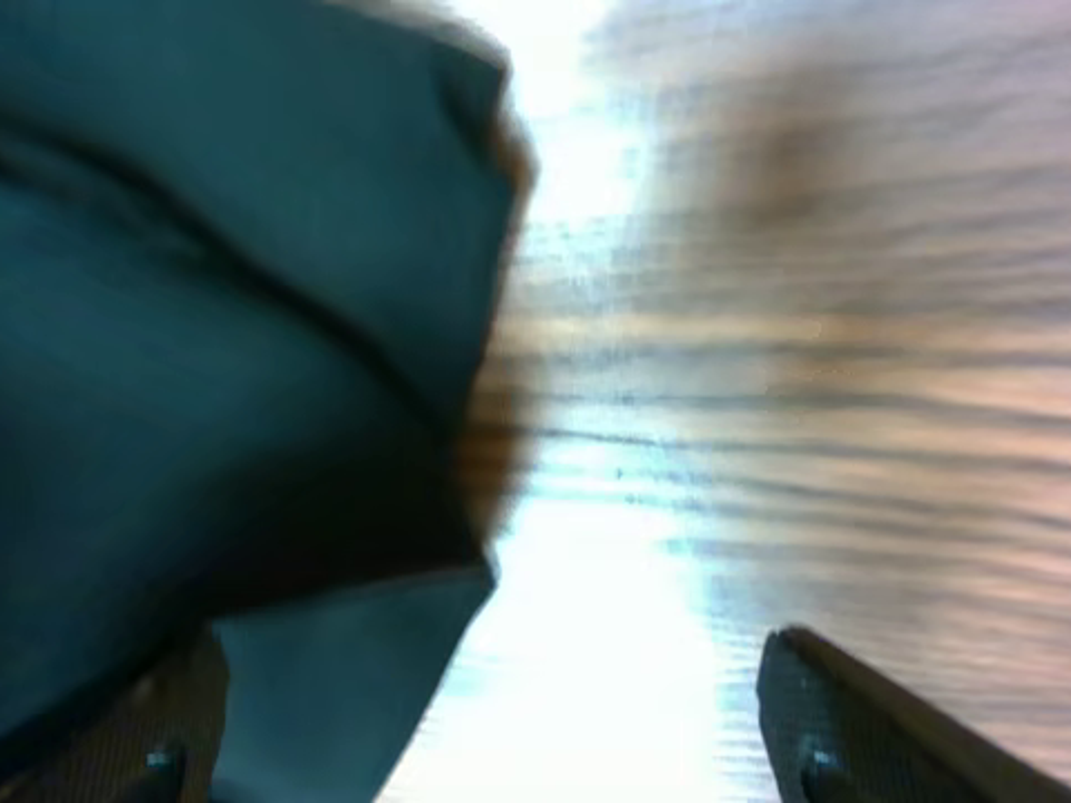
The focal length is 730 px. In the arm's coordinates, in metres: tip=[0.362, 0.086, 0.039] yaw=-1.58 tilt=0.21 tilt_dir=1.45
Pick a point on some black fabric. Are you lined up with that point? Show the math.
Black fabric: pixel (148, 204)
Where the gripper would land: (545, 479)
Gap right in the image ≈ -0.068 m
Gap up in the image ≈ 0.051 m
Image right, in the arm's axes = (cos(yaw), sin(yaw)) = (cos(-1.58), sin(-1.58)) = (-0.009, -1.000)
Image up, in the arm's axes = (-sin(yaw), cos(yaw)) = (1.000, -0.009)
Move = gap right * image right + gap up * image up = -0.068 * (-0.009, -1.000) + 0.051 * (1.000, -0.009) = (0.052, 0.068) m
Goal = tip + move = (0.362, 0.086) + (0.052, 0.068) = (0.414, 0.154) m
Length of the move = sqrt(0.052^2 + 0.068^2) = 0.086 m
Lined up (within 0.02 m)? 0.086 >= 0.02, so no
